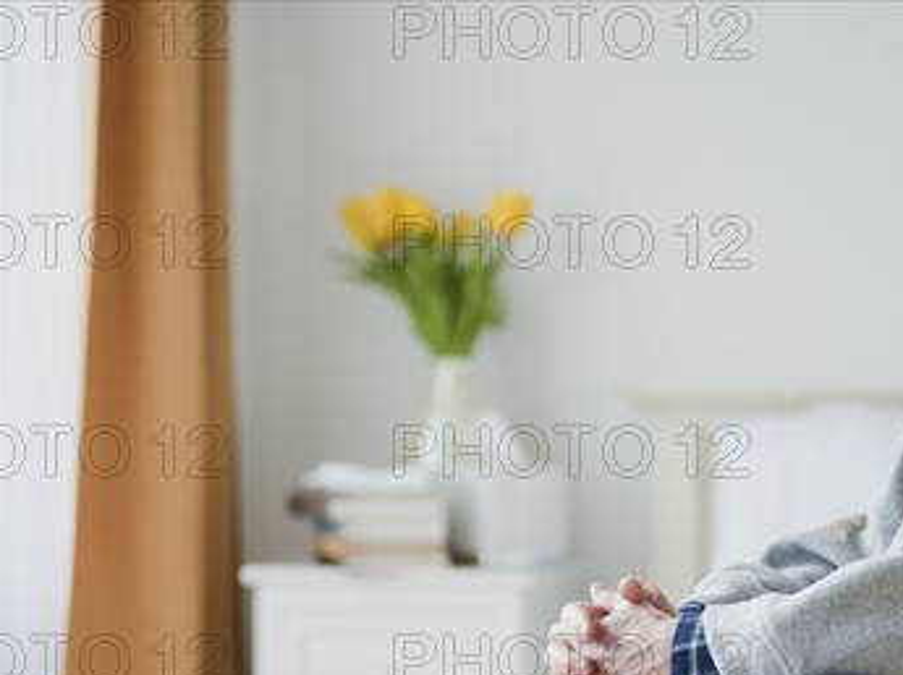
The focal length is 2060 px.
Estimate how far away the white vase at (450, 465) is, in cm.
349.2
